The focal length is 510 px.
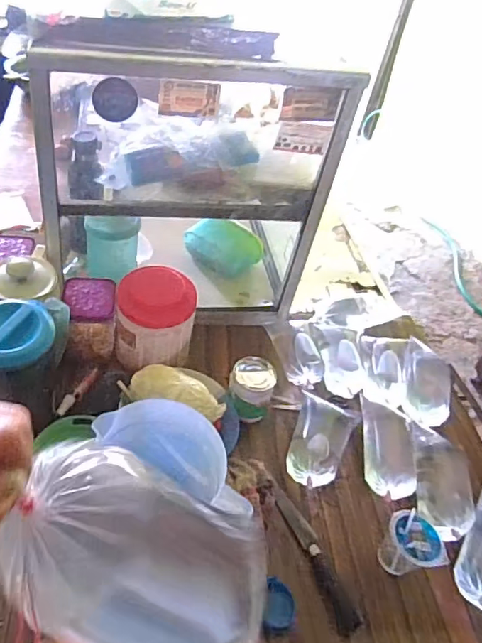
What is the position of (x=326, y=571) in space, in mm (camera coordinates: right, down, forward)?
(118, 365, 815)

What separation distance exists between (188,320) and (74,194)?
380 millimetres

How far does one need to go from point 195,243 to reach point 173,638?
959mm

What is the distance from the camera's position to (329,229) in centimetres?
145.6

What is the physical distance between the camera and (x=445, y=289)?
2.70 m

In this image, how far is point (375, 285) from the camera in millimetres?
1296

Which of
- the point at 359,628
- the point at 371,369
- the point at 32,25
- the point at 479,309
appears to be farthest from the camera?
the point at 479,309

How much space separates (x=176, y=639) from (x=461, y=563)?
731 millimetres

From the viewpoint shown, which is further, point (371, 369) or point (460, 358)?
point (460, 358)

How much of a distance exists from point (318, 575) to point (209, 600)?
618mm

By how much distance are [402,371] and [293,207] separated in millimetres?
385

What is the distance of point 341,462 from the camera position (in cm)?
92.5

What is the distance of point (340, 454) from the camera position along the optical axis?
3.015 feet

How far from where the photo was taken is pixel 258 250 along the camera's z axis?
45.36 inches

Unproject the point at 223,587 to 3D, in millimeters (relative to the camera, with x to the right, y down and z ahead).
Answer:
(-11, 127, 259)

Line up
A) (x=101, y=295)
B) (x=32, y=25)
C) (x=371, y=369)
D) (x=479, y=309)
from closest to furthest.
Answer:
(x=32, y=25) → (x=101, y=295) → (x=371, y=369) → (x=479, y=309)

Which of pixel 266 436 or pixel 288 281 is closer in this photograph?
pixel 266 436

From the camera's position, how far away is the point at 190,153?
2.752 feet

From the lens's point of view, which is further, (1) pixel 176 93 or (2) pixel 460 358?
(2) pixel 460 358

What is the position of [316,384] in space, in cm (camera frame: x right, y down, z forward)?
(13.4, 11.2, 100.3)

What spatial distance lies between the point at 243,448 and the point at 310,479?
0.398 feet

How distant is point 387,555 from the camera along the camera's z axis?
0.84m

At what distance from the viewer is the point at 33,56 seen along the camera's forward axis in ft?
2.08
